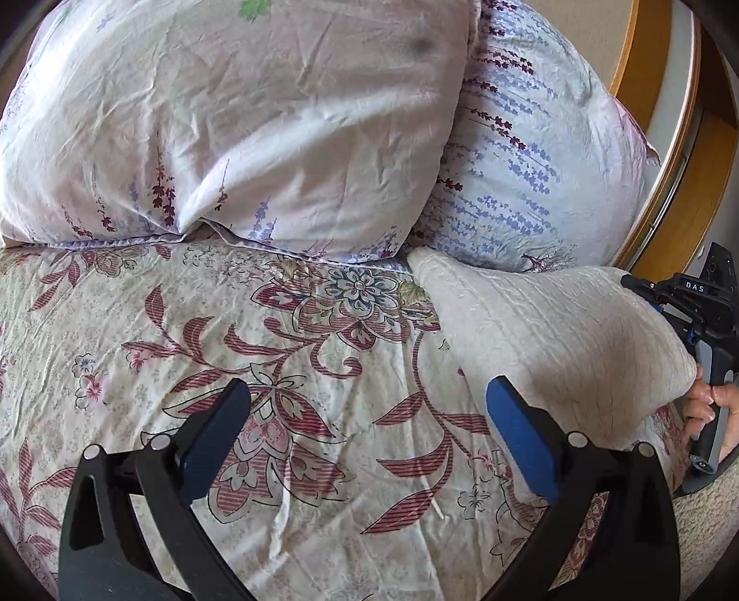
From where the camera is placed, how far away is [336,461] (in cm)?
12.9

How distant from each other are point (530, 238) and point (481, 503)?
0.29 m

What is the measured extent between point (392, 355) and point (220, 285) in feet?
0.46

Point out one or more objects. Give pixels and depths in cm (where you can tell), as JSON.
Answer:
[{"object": "wooden headboard", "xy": [693, 193]}, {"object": "floral bedspread", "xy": [230, 333], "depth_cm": 17.2}, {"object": "cream cable-knit sweater", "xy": [549, 337]}]

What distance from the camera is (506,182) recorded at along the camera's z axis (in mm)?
264

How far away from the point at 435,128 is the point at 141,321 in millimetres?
269

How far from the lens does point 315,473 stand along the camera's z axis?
12.0cm

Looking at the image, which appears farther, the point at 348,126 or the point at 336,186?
the point at 336,186

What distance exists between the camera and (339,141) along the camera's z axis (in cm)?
17.9

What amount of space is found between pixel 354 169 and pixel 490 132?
163 millimetres

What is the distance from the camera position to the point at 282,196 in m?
0.20

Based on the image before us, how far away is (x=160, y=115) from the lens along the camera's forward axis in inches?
4.86

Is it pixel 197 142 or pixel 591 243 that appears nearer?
pixel 197 142

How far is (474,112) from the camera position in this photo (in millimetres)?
237

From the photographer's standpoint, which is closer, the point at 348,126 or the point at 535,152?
the point at 348,126

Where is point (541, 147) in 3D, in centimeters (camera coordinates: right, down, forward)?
(18.8, -16.7, 24.0)

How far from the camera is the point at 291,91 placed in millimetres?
151

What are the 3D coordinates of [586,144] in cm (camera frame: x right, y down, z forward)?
(26.8, -19.3, 23.9)
